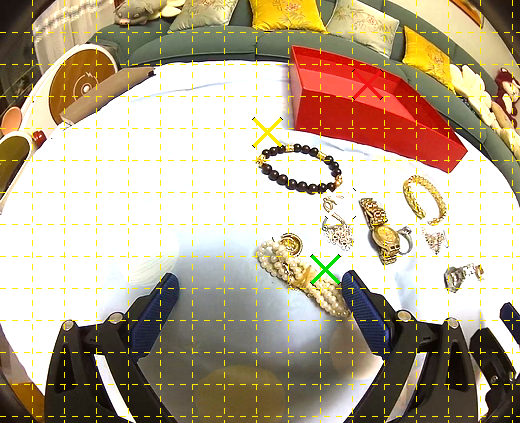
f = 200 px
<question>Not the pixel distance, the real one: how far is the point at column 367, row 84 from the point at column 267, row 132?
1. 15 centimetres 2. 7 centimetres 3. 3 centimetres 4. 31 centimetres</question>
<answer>4.</answer>
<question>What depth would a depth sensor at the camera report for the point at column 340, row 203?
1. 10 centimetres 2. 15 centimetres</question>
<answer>2.</answer>
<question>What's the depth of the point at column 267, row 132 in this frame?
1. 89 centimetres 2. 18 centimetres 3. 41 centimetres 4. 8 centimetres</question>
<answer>2.</answer>
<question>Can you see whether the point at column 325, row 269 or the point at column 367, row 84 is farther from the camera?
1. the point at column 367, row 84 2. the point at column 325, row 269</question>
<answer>1.</answer>
